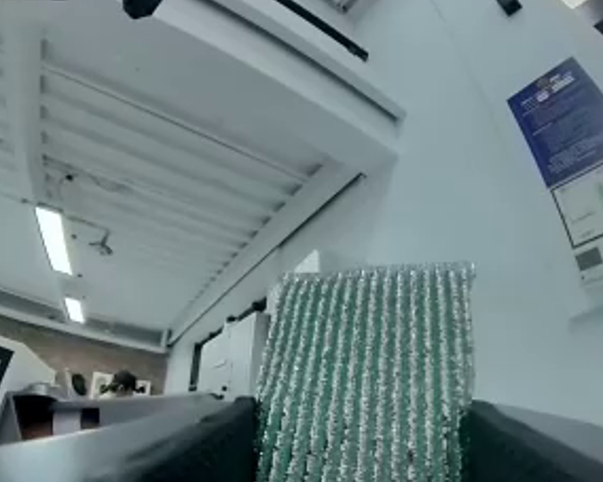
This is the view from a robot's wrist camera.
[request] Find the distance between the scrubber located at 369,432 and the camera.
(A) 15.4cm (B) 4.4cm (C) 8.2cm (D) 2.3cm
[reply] (C)
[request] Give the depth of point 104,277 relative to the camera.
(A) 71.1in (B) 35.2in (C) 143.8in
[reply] (C)
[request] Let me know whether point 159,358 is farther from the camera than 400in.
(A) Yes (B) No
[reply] (B)
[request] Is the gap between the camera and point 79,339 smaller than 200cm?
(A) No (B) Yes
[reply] (A)
